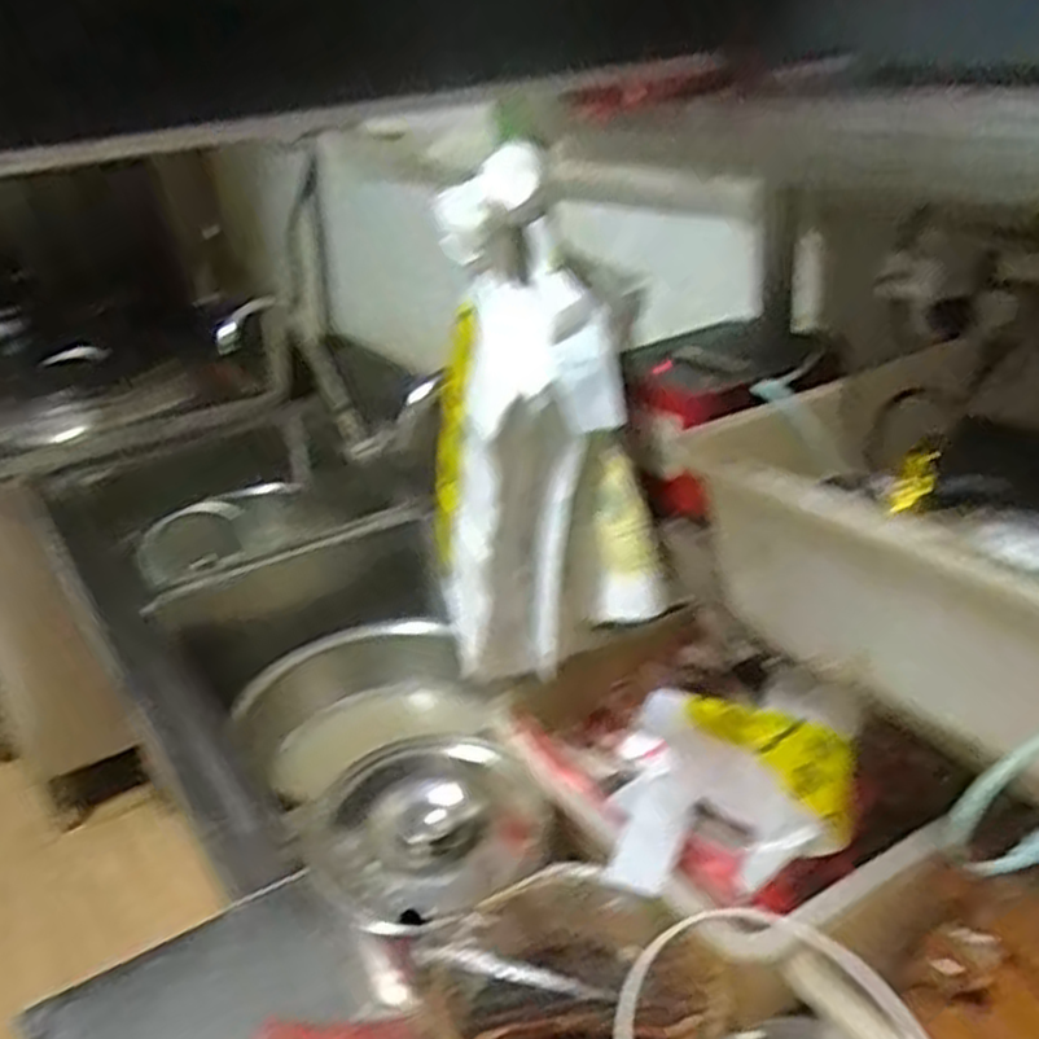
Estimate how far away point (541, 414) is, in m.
0.675
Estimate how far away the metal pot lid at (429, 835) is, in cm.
76.7
